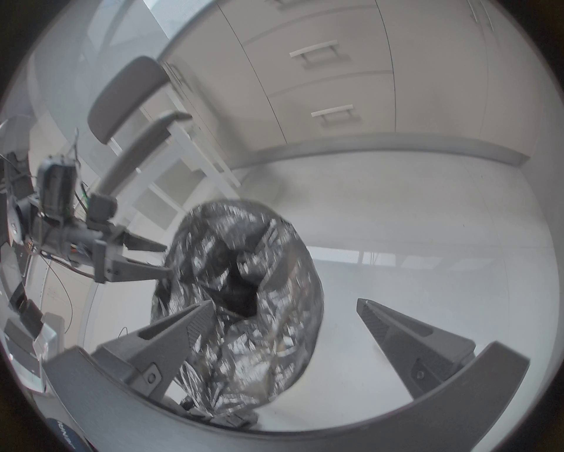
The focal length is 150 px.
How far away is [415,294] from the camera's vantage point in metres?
0.263

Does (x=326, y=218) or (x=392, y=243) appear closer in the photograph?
(x=392, y=243)

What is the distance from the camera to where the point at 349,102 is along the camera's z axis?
1.358ft

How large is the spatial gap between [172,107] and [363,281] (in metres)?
1.114

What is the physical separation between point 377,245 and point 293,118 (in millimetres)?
550

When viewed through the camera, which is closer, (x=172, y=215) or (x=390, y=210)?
(x=390, y=210)

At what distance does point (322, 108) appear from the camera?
46.5cm

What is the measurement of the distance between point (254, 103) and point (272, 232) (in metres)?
0.605

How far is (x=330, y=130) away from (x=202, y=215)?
571mm

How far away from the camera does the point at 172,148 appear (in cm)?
27.1

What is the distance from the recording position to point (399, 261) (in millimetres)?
320

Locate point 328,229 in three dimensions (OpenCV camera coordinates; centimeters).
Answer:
(14.0, 1.2, 45.2)

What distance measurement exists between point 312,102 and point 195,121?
601 mm

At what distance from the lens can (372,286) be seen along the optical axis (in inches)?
12.55

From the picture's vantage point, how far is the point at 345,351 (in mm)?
260

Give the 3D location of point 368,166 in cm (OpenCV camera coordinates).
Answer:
(34.4, -23.4, 53.6)

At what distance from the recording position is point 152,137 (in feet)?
0.738

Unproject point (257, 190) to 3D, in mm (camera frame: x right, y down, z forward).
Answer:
(-118, -169, 711)

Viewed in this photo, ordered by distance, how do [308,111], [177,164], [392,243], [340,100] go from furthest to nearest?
[177,164]
[308,111]
[340,100]
[392,243]

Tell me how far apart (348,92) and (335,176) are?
0.311 meters

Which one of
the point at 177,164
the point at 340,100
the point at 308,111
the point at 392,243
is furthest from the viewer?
the point at 177,164

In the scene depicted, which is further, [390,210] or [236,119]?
[236,119]

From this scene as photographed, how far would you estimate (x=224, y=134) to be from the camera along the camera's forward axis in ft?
2.226
